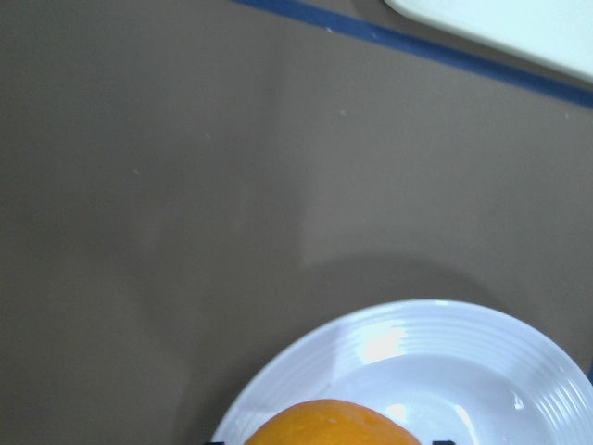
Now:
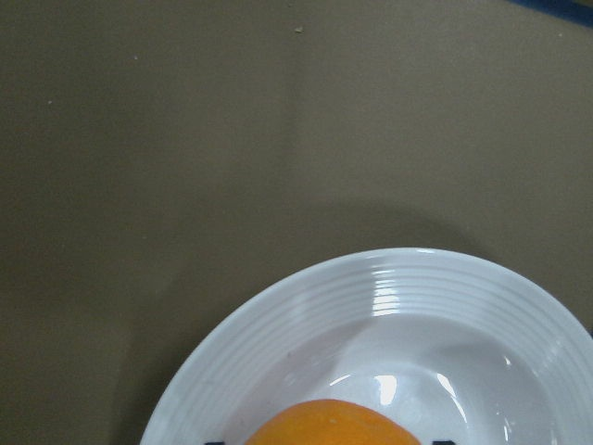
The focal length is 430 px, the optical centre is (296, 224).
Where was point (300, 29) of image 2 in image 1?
[342, 110]
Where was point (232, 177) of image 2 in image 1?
[282, 232]
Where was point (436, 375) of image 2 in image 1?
[454, 406]
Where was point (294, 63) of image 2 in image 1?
[336, 138]
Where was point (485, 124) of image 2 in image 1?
[499, 189]
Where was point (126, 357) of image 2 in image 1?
[191, 381]
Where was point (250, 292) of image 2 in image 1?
[295, 329]
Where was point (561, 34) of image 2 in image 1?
[567, 111]
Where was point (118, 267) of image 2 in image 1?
[186, 306]
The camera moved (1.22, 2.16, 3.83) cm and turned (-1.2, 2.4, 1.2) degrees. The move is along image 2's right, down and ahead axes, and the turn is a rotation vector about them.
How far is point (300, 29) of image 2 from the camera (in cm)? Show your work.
Match in image 1: (342, 110)
Lens distortion: small
Corrected for the turn = (342, 110) rotated by (1.2, -2.4, -1.2) degrees = (322, 100)
Parallax in y = 100 − 29 = 71 px
Pixels from centre = 100 − 224 = -124 px
Depth = (focal length × move down − pixels from centre × move ahead) / parallax = (430 × 2.16 − (-124) × 3.83) / 71 = (928.8 − (-474.92)) / 71 = 1403.72 / 71 = 19.8 cm
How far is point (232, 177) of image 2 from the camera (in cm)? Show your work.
Match in image 1: (282, 232)
Lens distortion: small
Corrected for the turn = (282, 232) rotated by (1.2, -2.4, -1.2) degrees = (264, 223)
Parallax in y = 223 − 177 = 46 px
Pixels from centre = 223 − 224 = -1 px
Depth = (focal length × move down − pixels from centre × move ahead) / parallax = (430 × 2.16 − (-1) × 3.83) / 46 = (928.8 − (-3.83)) / 46 = 932.63 / 46 = 20.3 cm
